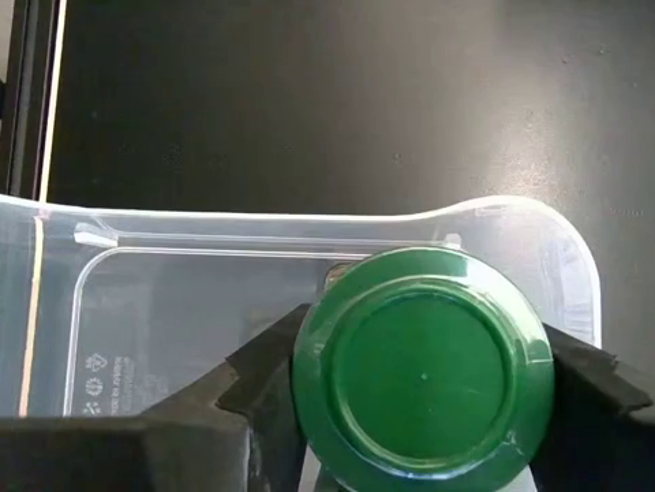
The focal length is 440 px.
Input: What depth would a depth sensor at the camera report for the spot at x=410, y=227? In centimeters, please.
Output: 17.7 cm
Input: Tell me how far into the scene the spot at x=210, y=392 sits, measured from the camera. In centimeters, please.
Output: 6.4 cm
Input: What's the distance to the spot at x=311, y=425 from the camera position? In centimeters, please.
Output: 7.5 cm
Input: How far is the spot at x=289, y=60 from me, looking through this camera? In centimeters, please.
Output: 19.7 cm
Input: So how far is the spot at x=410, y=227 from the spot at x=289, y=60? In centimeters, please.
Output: 9.2 cm
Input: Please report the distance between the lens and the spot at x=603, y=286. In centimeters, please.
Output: 16.9 cm
